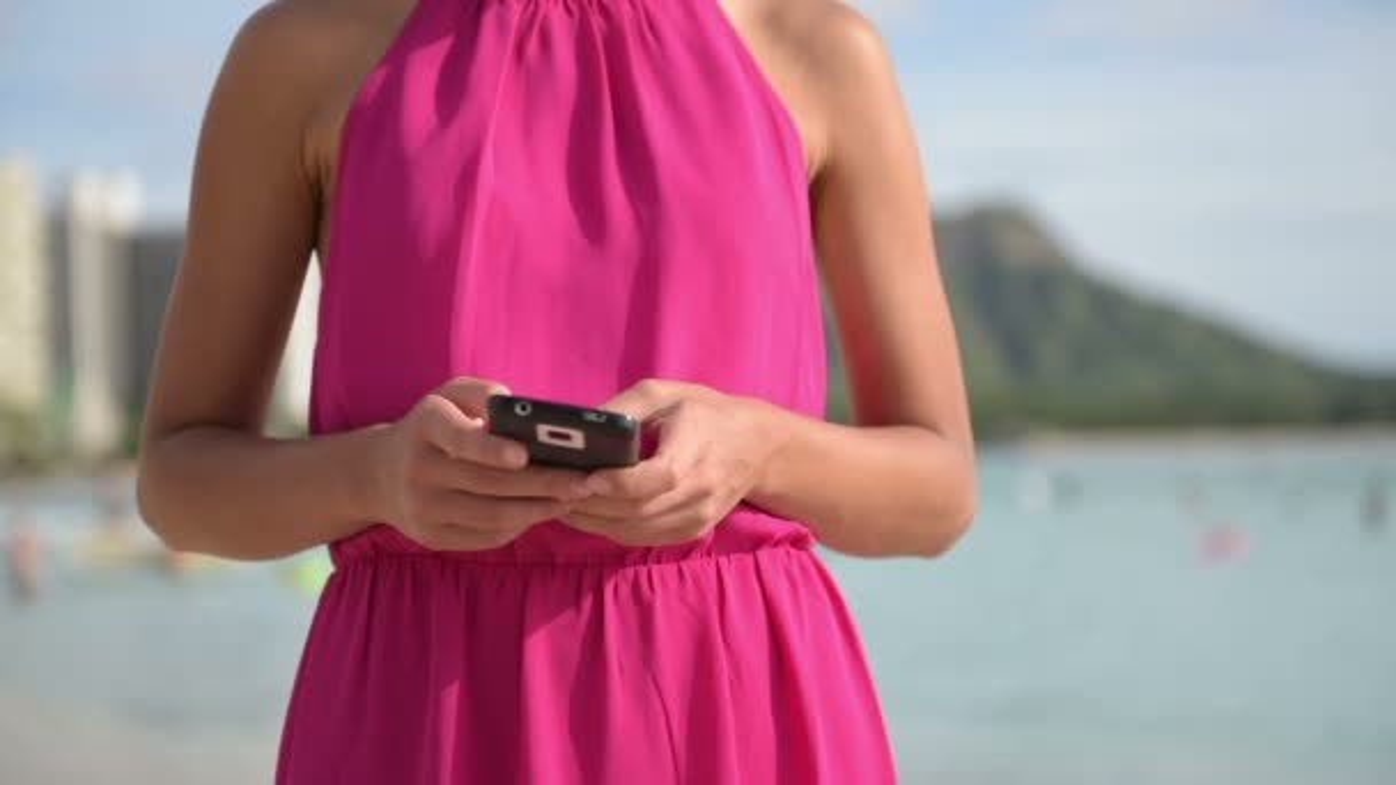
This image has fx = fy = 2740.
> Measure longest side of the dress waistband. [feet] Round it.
around 1ft
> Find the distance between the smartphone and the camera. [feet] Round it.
Its depth is about 5ft.
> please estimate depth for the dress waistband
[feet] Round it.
I'd say 5ft.
